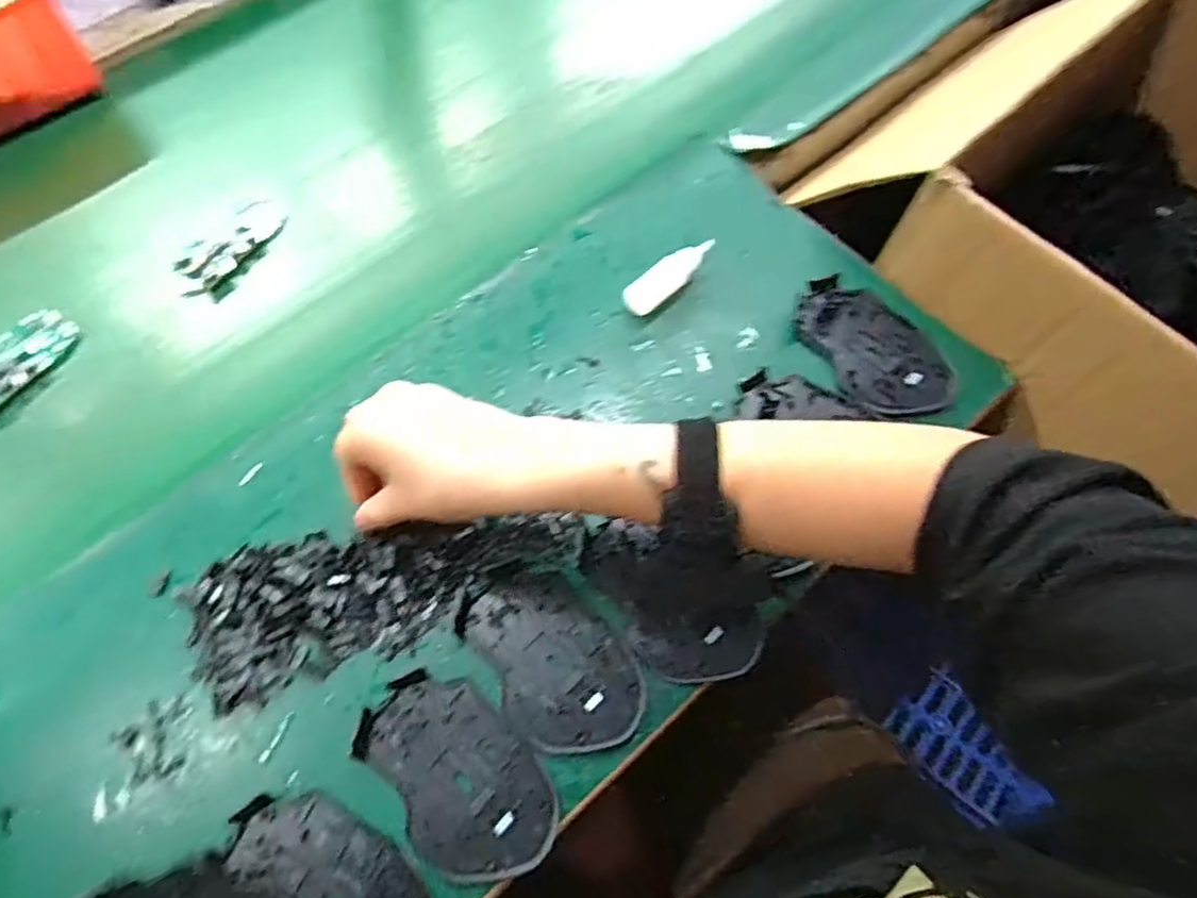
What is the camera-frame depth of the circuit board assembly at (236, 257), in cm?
51.4
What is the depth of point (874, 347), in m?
0.461
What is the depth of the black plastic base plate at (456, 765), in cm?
36.5
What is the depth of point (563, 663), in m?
0.388
